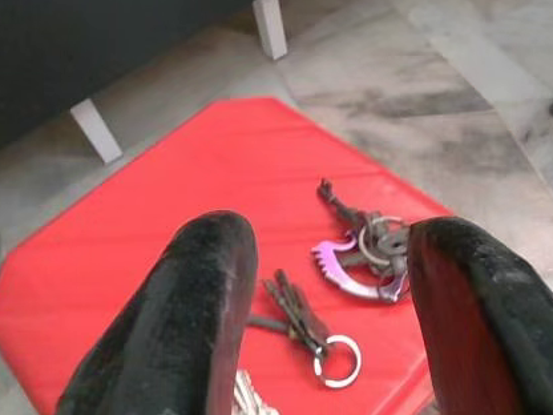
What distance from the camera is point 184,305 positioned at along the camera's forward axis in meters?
0.065

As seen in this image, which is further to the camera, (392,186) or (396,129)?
(396,129)

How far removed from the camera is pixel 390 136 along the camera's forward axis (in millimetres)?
942

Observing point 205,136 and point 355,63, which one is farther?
point 355,63

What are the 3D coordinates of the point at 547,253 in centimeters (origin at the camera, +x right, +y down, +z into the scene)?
(40.7, 6.9, 77.7)

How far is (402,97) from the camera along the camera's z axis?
98.9cm

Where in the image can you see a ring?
(355, 346)

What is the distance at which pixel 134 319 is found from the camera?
0.209ft

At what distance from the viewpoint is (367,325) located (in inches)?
11.93

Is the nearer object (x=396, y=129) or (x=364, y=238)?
(x=364, y=238)

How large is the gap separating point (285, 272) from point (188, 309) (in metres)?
0.268

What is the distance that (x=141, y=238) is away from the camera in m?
0.369

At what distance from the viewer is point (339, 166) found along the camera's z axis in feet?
1.217

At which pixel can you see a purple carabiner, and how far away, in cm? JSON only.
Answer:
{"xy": [348, 254], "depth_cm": 32.4}

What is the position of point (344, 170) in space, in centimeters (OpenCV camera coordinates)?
(4.7, -2.6, 36.8)

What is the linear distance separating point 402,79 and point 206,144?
2.305 feet

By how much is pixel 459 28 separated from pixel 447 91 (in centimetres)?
18.5

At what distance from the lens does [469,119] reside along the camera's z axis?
0.936m

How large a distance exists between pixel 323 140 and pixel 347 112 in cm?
62.3
